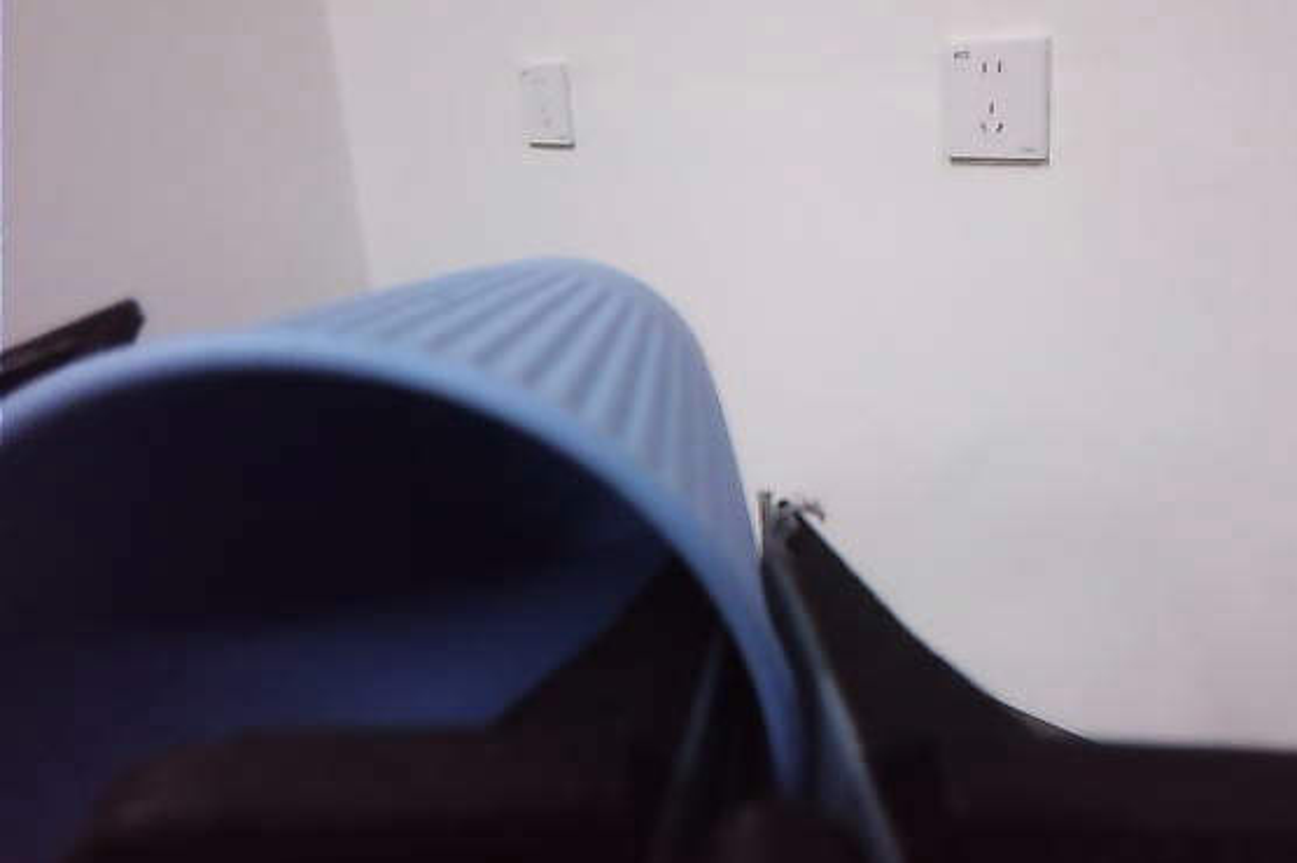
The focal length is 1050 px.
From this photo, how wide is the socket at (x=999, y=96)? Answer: Edge to edge, the socket at (x=999, y=96) spans 0.079 meters.
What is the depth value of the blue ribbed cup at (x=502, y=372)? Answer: From the lens, the blue ribbed cup at (x=502, y=372) is about 0.095 meters away.
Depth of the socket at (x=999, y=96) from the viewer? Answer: Seen from the camera, the socket at (x=999, y=96) lies at a depth of 0.746 meters.
